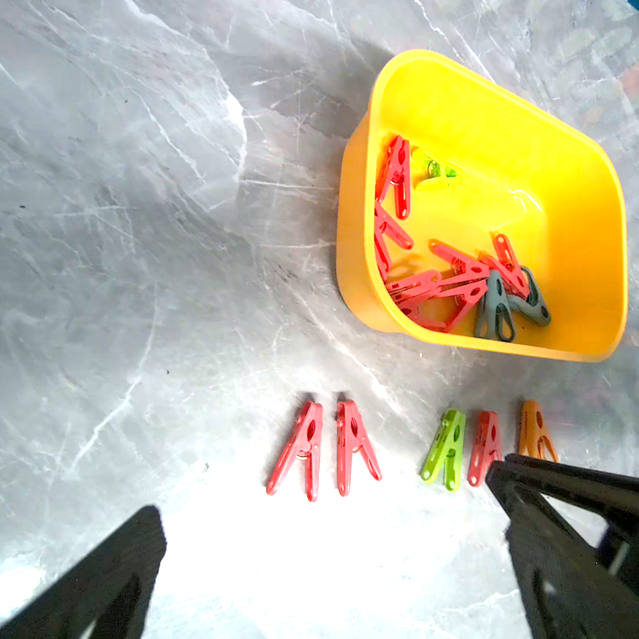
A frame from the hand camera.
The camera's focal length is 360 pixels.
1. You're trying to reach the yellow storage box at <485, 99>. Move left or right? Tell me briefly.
Easy: right.
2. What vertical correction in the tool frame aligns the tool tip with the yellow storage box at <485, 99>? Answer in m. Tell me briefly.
Approximately 0.105 m up.
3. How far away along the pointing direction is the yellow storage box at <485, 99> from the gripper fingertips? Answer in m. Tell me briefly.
Still 0.220 m.
